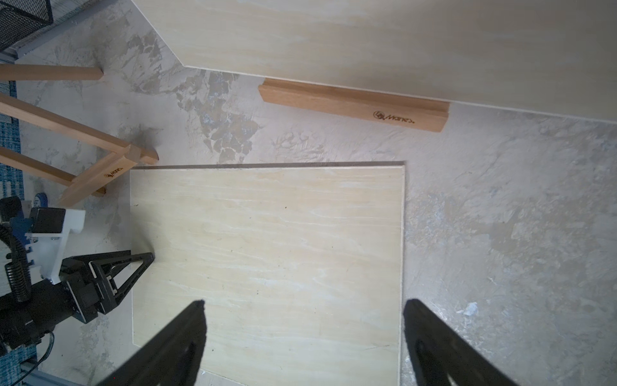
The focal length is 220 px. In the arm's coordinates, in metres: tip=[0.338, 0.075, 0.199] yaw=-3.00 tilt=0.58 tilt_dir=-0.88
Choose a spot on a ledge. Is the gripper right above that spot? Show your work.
Ledge: pixel (354, 105)
Where the gripper would land: (353, 239)
Gap right in the image ≈ 0.008 m
Gap up in the image ≈ 0.132 m
Image right, in the arm's axes = (cos(yaw), sin(yaw)) = (cos(-3.00), sin(-3.00)) = (-0.990, -0.141)
Image up, in the arm's axes = (-sin(yaw), cos(yaw)) = (0.141, -0.990)
Move = gap right * image right + gap up * image up = 0.008 * (-0.990, -0.141) + 0.132 * (0.141, -0.990) = (0.011, -0.132) m
New position = tip + move = (0.338, 0.075) + (0.011, -0.132) = (0.349, -0.057) m
Distance to move = sqrt(0.011^2 + (-0.132)^2) = 0.132 m
Lined up (within 0.02 m)? 0.132 >= 0.02, so no
